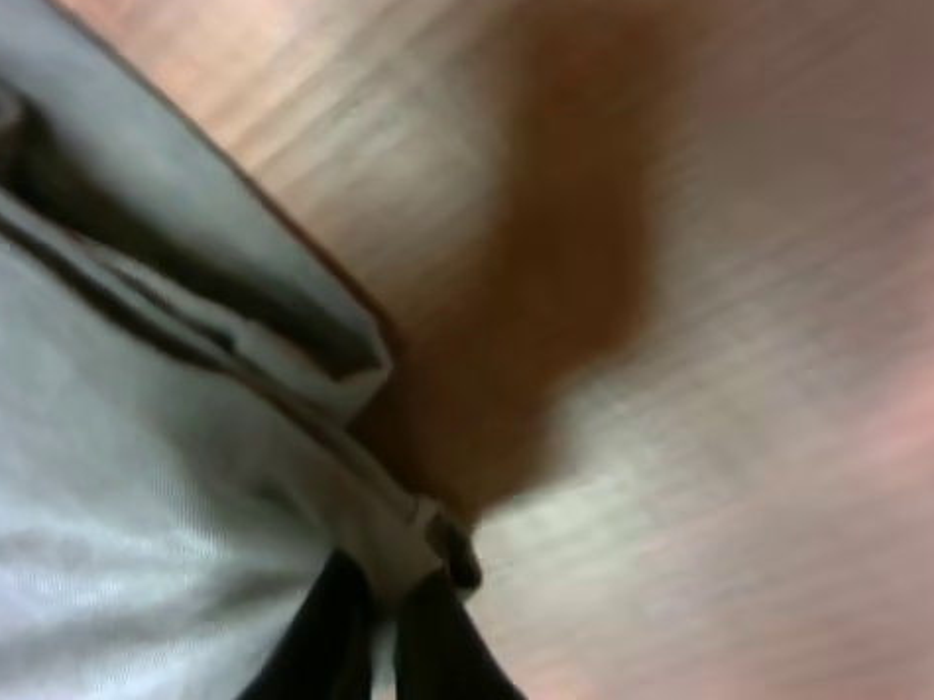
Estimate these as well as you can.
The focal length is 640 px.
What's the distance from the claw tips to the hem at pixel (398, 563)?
11 mm.
